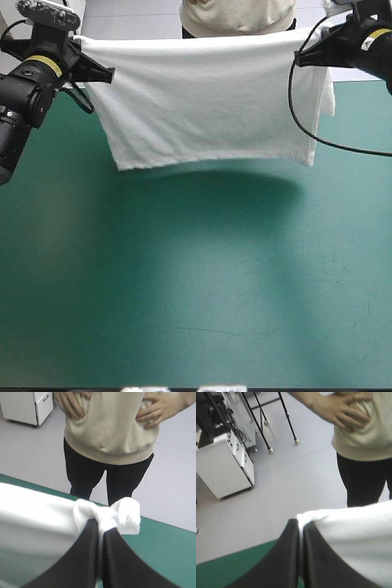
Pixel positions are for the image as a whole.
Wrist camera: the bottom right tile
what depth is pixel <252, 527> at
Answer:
182.8cm
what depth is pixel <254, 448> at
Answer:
288.2cm
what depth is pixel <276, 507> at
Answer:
191.3cm
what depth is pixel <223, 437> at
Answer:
183.2cm
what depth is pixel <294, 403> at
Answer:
370.0cm
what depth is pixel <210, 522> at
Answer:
207.5cm
